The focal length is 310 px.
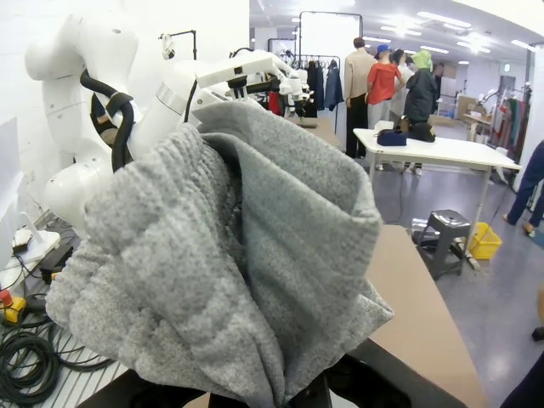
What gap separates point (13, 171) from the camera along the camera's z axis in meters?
0.81

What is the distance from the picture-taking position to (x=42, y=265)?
773 mm

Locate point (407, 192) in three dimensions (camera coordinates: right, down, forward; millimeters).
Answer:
(1522, -228, 3246)

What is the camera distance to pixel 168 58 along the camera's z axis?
2.25 metres

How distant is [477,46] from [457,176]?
322.7 cm

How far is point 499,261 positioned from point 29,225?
9.716 feet

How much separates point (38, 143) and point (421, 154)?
3.14 meters

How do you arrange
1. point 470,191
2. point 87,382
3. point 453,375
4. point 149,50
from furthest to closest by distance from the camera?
point 470,191
point 149,50
point 87,382
point 453,375

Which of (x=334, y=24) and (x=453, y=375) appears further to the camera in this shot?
(x=334, y=24)

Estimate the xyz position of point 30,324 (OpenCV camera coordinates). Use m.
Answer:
(-0.656, 0.302, 0.603)

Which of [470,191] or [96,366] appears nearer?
[96,366]

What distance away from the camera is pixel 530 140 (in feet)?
9.41

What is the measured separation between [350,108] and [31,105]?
3.70 m

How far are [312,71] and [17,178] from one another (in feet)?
11.80

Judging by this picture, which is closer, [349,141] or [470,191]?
[470,191]

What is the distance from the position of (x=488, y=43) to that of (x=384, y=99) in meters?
3.43

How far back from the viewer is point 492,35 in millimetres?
3655

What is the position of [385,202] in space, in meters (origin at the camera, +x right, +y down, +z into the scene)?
(1.145, -0.101, 2.987)

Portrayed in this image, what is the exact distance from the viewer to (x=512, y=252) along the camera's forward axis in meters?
2.08

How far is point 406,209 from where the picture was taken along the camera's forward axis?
9.367 ft

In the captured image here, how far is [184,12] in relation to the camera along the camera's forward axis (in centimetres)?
270.5

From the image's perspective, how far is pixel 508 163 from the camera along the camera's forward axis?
5.231ft

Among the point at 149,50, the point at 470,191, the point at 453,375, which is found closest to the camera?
the point at 453,375
